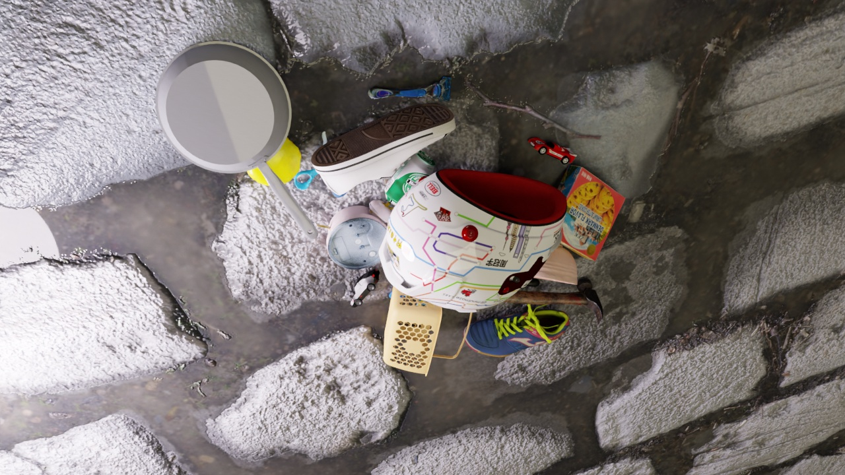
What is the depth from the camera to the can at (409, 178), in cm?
107.7
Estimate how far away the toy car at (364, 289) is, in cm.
121.1
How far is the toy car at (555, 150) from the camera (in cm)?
111.8
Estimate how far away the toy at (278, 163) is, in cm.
100.3
